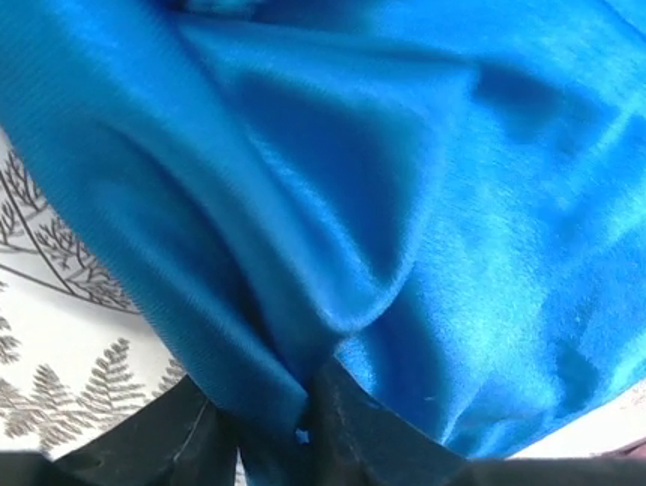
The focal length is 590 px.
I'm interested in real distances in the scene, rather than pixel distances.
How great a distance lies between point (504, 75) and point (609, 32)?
0.019m

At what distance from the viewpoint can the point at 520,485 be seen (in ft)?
0.128

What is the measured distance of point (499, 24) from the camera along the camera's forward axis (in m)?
0.101

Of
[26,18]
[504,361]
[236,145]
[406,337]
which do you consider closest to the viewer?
[26,18]

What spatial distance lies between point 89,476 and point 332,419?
0.154 ft

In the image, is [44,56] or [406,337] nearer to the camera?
[44,56]

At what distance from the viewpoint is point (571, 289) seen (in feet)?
0.542

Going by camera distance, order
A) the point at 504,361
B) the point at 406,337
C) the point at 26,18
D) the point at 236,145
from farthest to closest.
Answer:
the point at 504,361 → the point at 406,337 → the point at 236,145 → the point at 26,18

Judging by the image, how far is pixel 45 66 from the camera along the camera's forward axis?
8.2 cm

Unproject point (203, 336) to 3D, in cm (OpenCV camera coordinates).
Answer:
(-2.3, 1.8, 11.3)

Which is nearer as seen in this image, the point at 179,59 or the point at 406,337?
the point at 179,59

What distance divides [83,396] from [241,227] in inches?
3.13

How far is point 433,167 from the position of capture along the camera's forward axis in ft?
0.381

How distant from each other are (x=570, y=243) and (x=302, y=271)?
0.243 ft

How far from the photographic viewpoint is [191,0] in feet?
0.286

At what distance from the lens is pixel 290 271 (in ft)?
0.364

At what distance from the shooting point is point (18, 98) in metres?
0.085

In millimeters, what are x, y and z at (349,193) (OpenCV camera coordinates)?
(5, -9, 114)

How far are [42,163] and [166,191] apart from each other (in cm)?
2.0

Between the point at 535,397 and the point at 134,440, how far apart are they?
0.151 m

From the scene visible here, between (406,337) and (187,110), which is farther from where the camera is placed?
(406,337)

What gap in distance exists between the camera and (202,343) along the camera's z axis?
0.372 ft

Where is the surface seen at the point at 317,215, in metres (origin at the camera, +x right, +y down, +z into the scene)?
(-0.001, -0.005, 0.114)
